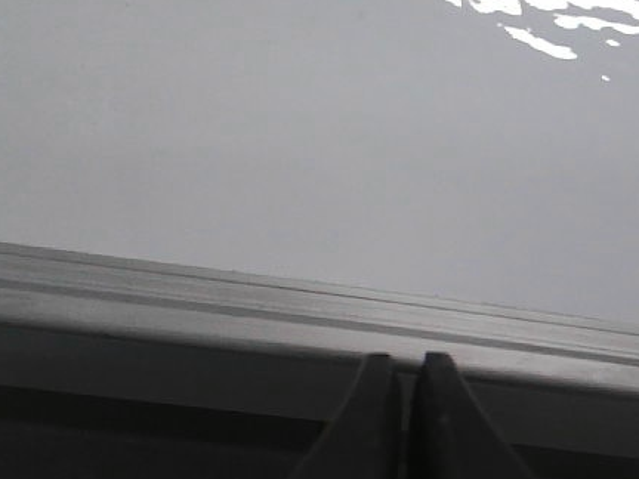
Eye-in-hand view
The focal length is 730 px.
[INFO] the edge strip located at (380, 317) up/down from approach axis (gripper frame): 2.7 cm down.
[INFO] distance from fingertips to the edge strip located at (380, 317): 8.0 cm.
